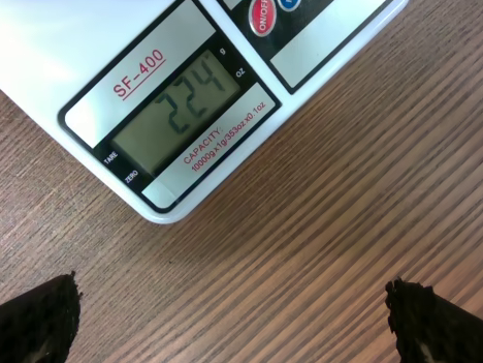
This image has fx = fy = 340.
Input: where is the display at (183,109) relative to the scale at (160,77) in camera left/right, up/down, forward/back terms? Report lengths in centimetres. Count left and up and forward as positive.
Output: [-0.8, -1.1, +0.5]
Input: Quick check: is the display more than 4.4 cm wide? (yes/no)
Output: no
